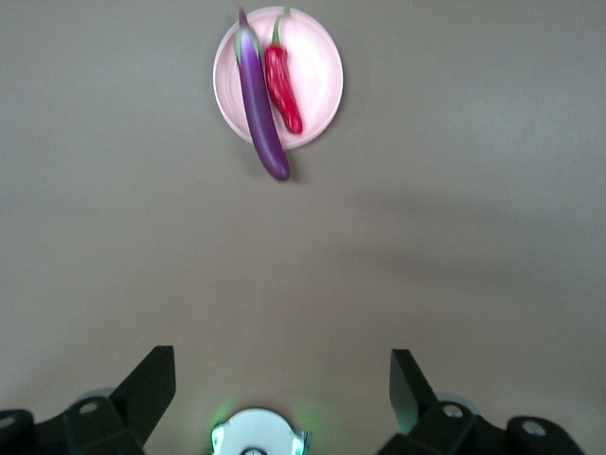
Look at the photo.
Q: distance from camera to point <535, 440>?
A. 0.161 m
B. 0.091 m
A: B.
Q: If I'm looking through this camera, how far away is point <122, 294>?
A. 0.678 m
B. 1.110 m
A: A.
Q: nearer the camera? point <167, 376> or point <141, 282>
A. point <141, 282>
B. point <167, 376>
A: B.
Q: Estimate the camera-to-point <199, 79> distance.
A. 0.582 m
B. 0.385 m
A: A.
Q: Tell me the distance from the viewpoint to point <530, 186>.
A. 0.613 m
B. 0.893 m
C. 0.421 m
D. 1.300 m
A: A.
